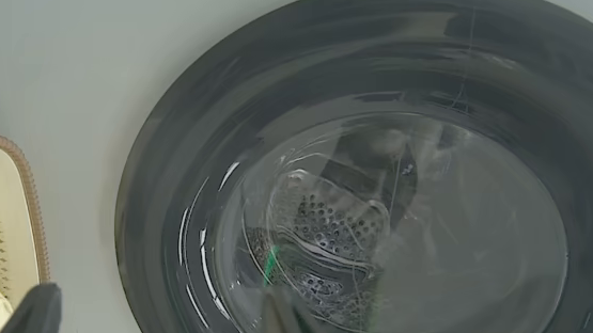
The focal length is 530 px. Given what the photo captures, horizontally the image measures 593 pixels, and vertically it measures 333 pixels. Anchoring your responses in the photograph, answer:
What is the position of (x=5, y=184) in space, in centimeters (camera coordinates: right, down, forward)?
(-27.5, 1.4, 46.0)

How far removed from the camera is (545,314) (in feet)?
1.693

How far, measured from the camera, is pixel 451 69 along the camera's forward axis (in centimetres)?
43.2

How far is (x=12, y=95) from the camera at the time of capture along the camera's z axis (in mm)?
499

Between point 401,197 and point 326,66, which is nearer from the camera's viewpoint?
point 326,66

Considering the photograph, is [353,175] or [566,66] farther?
[353,175]

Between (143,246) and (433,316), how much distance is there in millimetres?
294

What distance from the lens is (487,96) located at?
1.452 ft

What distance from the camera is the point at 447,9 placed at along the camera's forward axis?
0.404 meters

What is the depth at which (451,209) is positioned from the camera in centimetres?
52.4

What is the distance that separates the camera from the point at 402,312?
566 millimetres

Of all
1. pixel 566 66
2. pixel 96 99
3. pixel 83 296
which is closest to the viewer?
pixel 566 66

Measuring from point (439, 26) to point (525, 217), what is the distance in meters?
0.190

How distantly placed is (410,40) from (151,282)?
32.0cm

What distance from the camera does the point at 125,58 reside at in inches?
18.43

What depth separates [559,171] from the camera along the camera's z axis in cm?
46.3

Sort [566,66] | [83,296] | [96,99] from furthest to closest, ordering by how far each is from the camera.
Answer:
[83,296] → [96,99] → [566,66]

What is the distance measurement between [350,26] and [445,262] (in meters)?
0.252

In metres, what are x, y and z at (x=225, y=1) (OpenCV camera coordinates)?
(-0.058, -0.132, 0.438)

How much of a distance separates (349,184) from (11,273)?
0.360 m

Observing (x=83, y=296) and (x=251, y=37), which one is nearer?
(x=251, y=37)

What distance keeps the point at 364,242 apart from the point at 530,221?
0.140m

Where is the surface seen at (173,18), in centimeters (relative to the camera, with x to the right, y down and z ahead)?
(-10.3, -12.5, 44.9)
